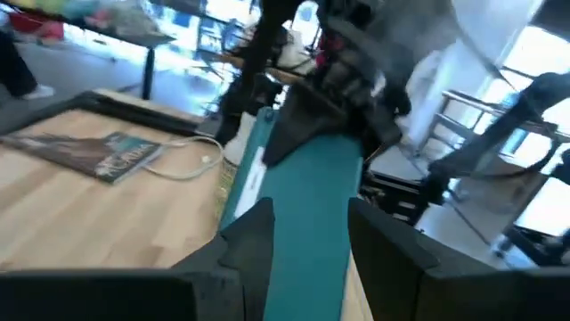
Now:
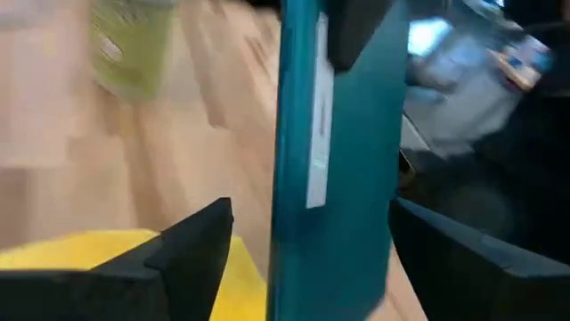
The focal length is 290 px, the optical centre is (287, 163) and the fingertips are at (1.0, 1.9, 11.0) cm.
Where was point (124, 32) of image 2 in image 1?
[230, 183]
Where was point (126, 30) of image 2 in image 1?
[232, 183]
